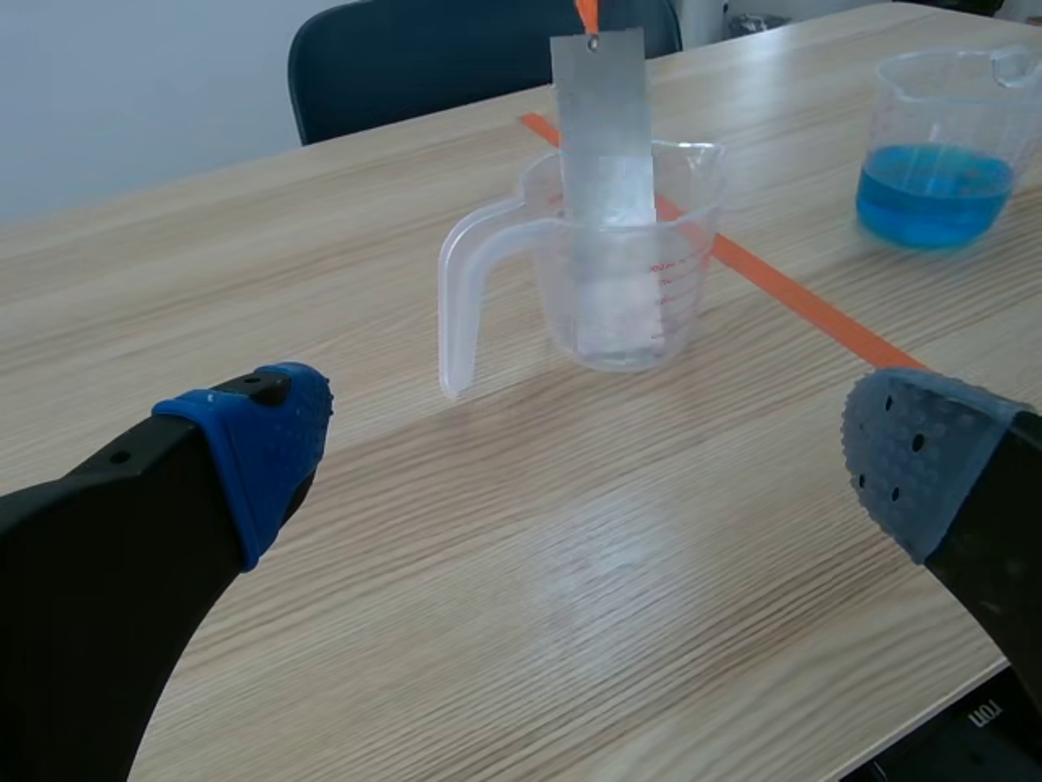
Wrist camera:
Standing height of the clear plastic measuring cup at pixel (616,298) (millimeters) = 85
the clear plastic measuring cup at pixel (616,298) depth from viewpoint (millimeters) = 284
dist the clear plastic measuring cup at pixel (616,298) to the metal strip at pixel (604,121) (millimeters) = 78
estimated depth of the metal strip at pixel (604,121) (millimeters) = 281
